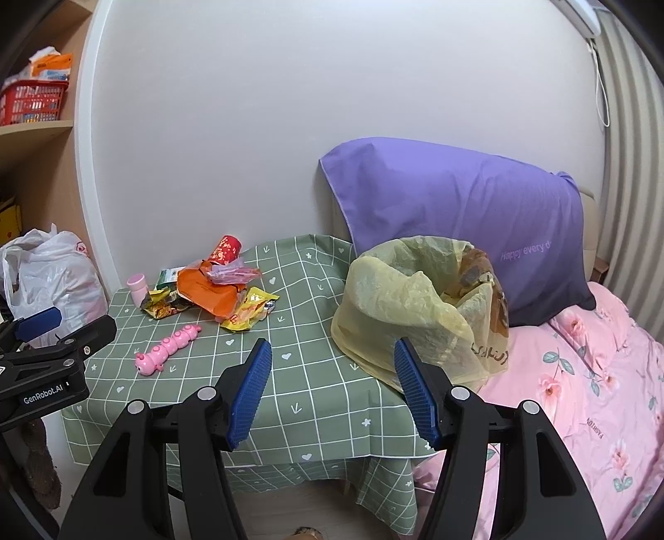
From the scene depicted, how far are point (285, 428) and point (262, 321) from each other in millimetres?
203

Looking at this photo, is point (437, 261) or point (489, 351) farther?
point (437, 261)

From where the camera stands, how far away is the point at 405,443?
30.4 cm

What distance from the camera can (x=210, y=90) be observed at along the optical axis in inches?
15.73

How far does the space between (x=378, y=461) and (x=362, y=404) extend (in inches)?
5.80

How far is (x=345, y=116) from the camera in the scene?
0.50 metres

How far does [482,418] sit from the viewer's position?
0.06 metres

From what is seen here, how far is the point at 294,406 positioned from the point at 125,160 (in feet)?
2.06

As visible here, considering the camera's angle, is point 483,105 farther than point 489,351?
Yes

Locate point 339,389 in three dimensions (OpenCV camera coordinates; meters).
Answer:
(0.011, 0.144, 0.317)

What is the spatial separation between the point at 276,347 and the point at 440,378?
341mm

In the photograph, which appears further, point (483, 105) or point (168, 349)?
point (483, 105)

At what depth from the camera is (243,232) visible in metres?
0.57

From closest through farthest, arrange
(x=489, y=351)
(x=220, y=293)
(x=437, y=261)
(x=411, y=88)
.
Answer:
1. (x=489, y=351)
2. (x=437, y=261)
3. (x=220, y=293)
4. (x=411, y=88)

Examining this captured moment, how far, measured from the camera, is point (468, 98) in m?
0.53

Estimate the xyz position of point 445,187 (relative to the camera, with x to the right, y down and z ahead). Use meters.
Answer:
(0.246, -0.199, 0.493)

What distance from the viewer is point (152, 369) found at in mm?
311

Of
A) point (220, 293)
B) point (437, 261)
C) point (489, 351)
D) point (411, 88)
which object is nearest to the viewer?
point (489, 351)

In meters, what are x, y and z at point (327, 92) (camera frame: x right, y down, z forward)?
(-0.010, -0.416, 0.466)

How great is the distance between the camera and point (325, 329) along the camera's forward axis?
1.404ft

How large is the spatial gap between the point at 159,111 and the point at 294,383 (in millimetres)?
614

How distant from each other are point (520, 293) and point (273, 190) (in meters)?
0.72

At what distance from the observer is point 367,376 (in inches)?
13.16
